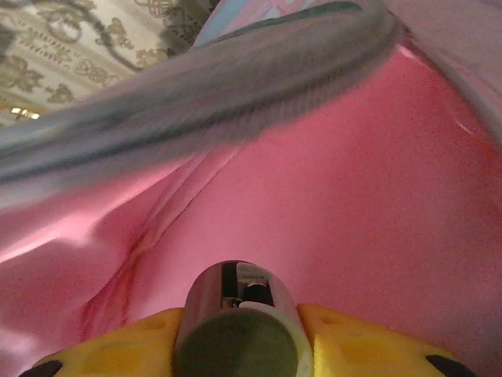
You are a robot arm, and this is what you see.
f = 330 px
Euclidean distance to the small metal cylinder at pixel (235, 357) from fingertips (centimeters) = 2.5
